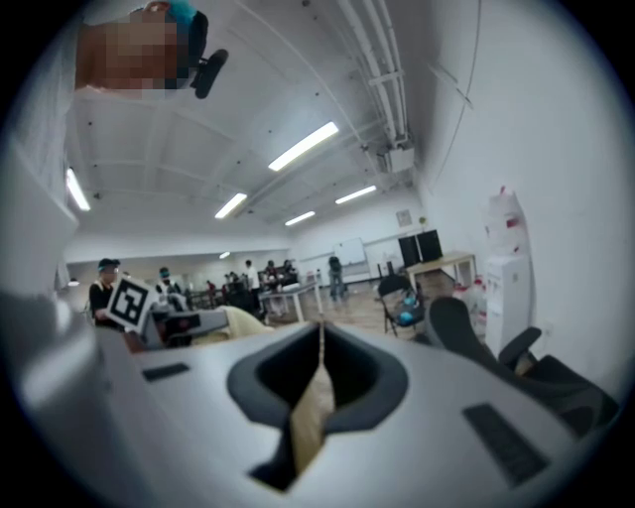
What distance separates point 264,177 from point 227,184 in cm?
99.0

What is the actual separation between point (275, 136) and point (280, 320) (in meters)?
3.945

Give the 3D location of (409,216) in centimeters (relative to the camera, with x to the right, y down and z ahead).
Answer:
(290.7, -116.5, 455.6)

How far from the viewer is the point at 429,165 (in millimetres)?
2337

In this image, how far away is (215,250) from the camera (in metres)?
4.077

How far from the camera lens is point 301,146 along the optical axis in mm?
1873

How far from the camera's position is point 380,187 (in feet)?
15.255

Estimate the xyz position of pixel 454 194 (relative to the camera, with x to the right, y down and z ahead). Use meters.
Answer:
(1.969, -0.842, 1.727)

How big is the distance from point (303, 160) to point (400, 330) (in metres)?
3.735

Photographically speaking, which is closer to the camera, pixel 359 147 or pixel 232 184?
pixel 359 147

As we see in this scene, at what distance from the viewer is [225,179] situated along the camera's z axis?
3.144 m

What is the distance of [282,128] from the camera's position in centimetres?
224.1

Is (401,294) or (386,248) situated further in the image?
(386,248)

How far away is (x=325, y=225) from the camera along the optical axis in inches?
233.54

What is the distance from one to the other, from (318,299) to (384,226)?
11.134ft

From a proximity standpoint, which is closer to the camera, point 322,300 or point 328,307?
point 328,307

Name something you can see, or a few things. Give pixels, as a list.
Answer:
- chair [496,357]

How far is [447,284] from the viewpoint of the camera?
9.024 feet
